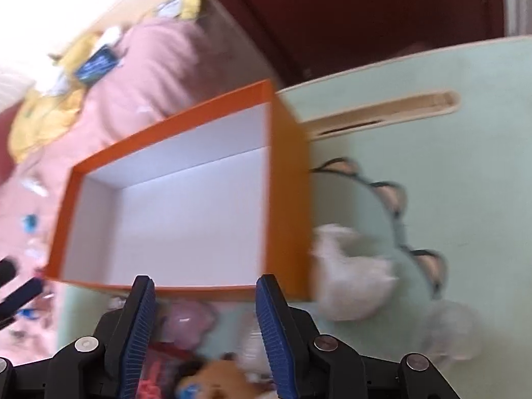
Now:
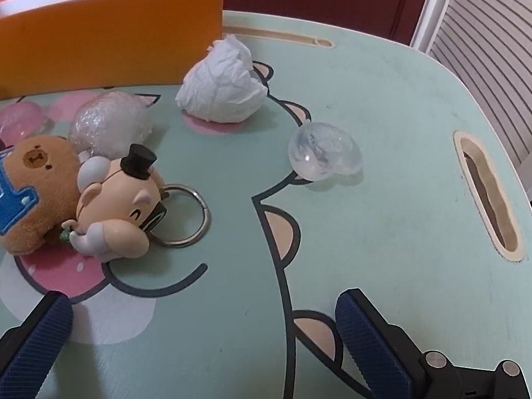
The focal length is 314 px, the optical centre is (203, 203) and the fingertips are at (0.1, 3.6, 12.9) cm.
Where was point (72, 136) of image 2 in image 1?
[238, 367]
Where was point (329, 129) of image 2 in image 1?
[451, 314]
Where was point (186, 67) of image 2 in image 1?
[304, 269]
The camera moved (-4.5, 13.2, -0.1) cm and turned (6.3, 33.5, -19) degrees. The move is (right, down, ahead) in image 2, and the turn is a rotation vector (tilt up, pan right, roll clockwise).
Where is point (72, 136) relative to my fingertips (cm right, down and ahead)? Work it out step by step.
Match in image 1: (238, 367)
Lens distortion: too large to triangulate
Depth ~ 13.5 cm
Right of the camera ~ -6.1 cm
Down from the camera ~ -3.1 cm
From the fingertips = (right, down, depth) - fingertips = (-6.1, -3.1, 13.5) - (0.1, 3.6, 12.9) = (-6.2, -6.7, 0.6) cm
Is that point where the fingertips would close? no
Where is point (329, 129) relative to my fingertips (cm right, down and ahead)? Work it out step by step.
Match in image 1: (451, 314)
Lens distortion: too large to triangulate
Depth ~ 15.2 cm
Right of the camera ~ 6.6 cm
Down from the camera ~ -3.9 cm
From the fingertips = (right, down, depth) - fingertips = (6.6, -3.9, 15.2) - (0.1, 3.6, 12.9) = (6.5, -7.5, 2.3) cm
Is that point where the fingertips would close? no
